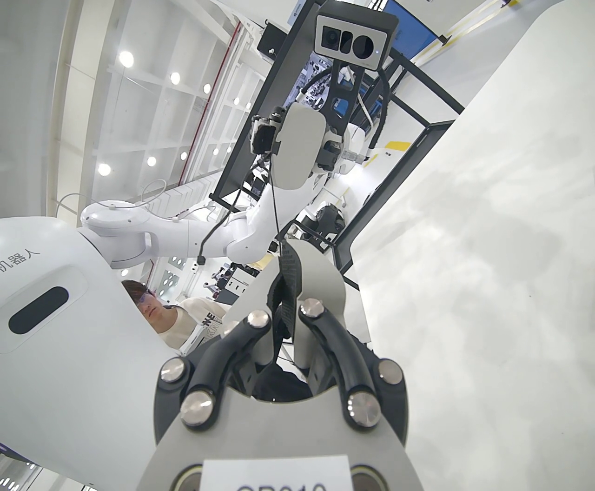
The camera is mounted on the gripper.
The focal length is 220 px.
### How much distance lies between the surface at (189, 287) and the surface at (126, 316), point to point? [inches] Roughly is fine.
About 167 in.

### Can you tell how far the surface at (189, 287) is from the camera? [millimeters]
Maybe 4184 mm.

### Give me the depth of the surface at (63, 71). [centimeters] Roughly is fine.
Around 213 cm.

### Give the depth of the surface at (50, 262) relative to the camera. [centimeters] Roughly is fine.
About 27 cm from the camera.

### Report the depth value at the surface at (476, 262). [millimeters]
Close to 248 mm.

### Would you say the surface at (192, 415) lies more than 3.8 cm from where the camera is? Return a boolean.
True

